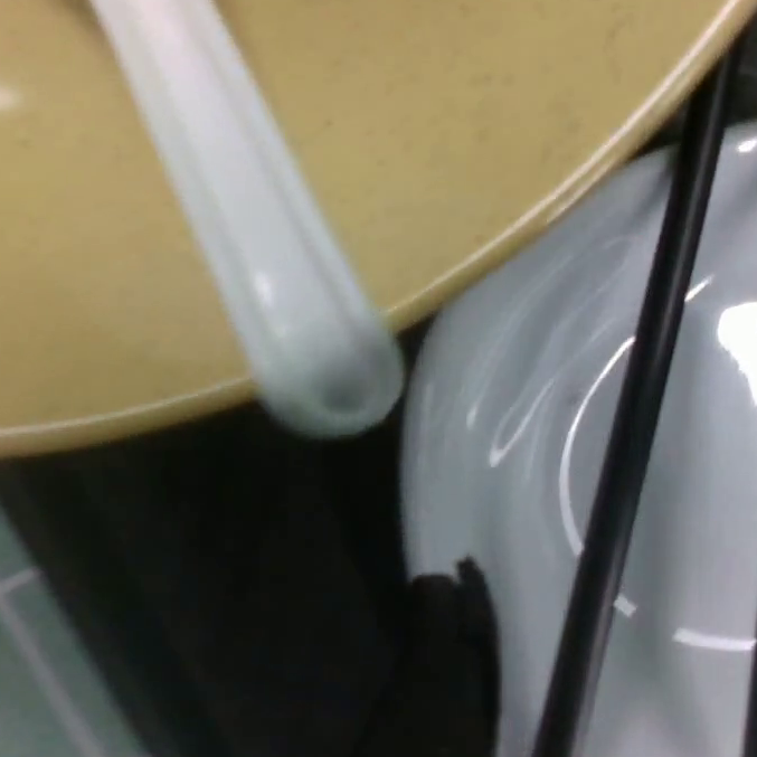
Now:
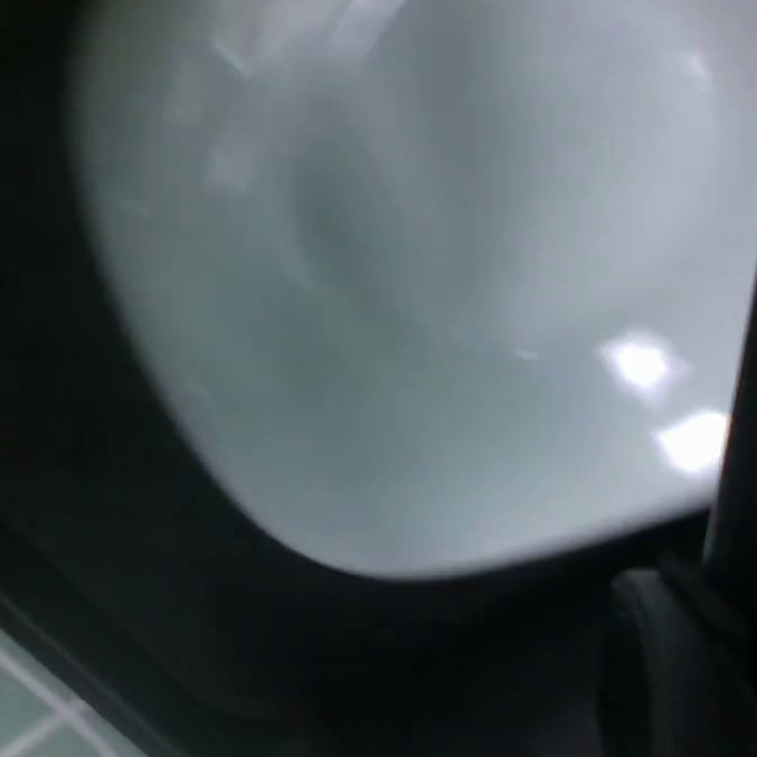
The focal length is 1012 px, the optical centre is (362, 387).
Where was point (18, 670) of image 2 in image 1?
out of view
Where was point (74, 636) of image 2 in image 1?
out of view
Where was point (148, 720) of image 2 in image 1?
out of view
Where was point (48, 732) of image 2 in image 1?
out of view
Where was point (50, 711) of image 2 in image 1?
out of view
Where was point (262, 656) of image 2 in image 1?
out of view
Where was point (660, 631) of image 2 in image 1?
on the gripper
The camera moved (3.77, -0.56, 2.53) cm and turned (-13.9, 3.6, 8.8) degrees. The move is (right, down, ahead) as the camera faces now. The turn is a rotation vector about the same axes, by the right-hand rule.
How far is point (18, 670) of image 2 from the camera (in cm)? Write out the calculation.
Same point in image 1: out of view, so can't triangulate
Estimated depth ≈ 23.1 cm
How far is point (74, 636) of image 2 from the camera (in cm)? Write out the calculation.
Same point in image 1: out of view, so can't triangulate
Estimated depth ≈ 22.5 cm
